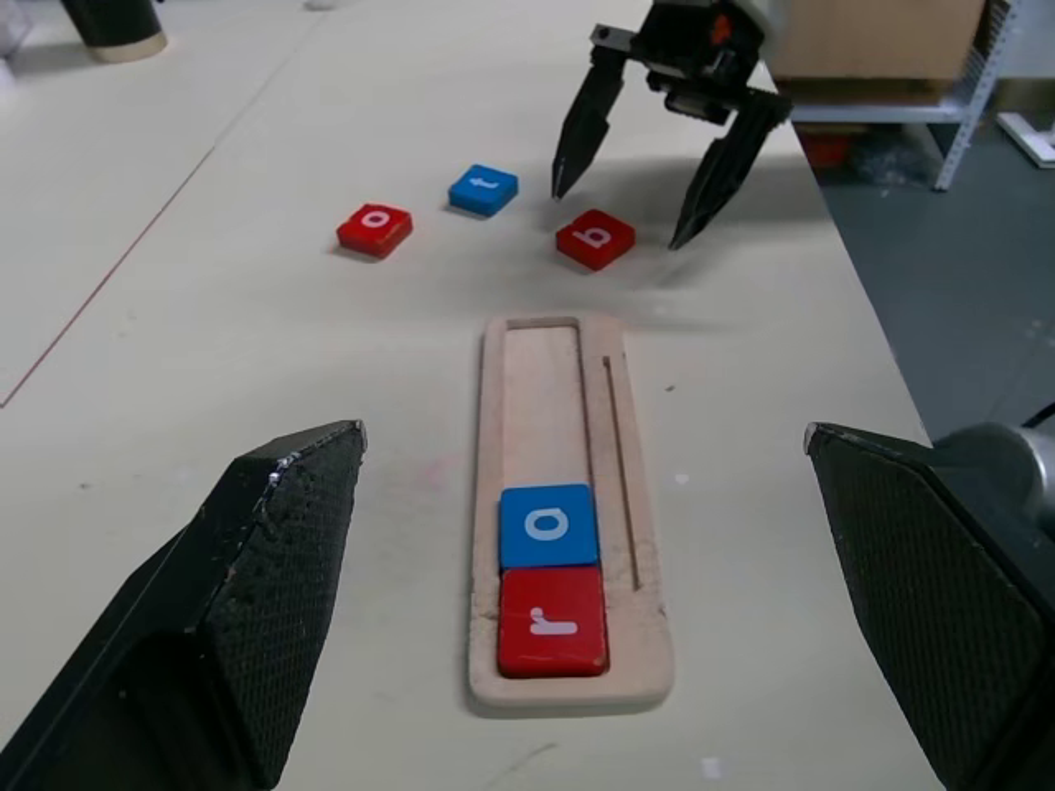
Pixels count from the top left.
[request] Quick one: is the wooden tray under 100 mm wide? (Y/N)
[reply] Y.
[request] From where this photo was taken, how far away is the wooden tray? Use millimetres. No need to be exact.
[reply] About 253 mm.
